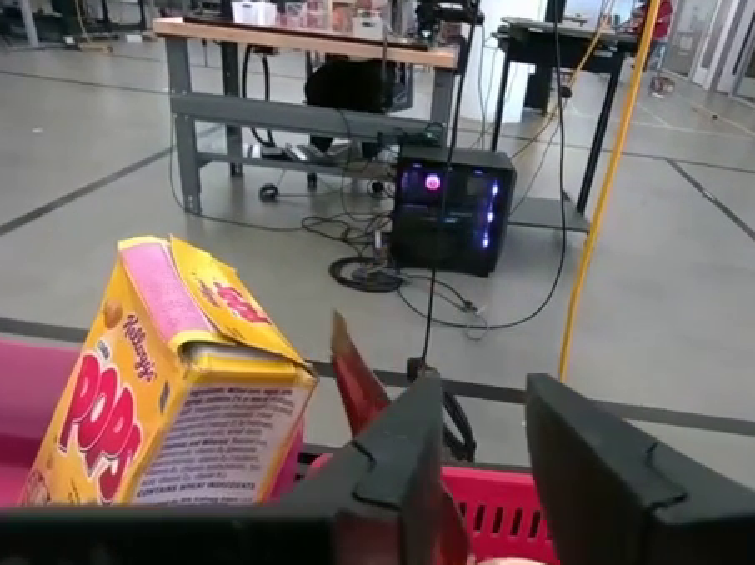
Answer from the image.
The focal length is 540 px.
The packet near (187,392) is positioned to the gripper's left.
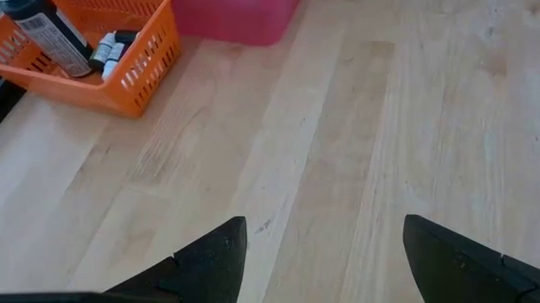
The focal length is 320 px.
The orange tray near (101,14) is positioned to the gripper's left.
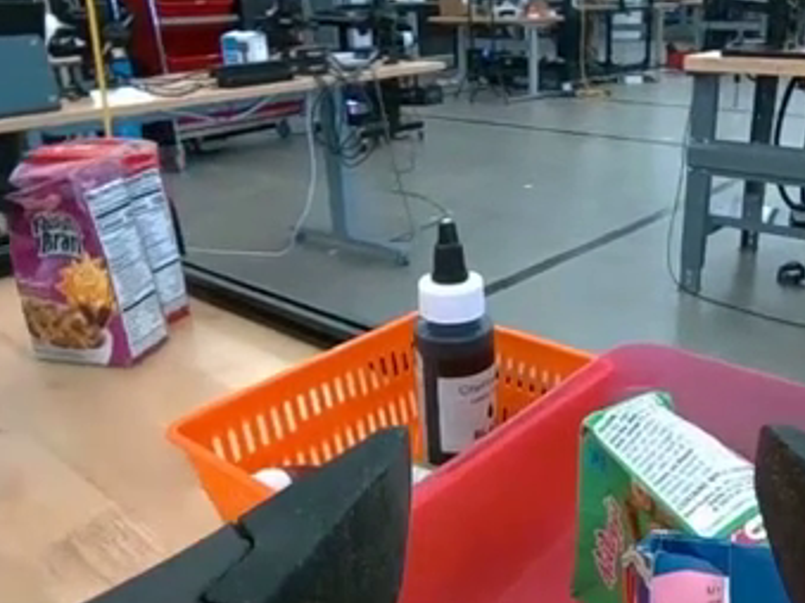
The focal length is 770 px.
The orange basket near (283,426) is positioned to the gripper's left.
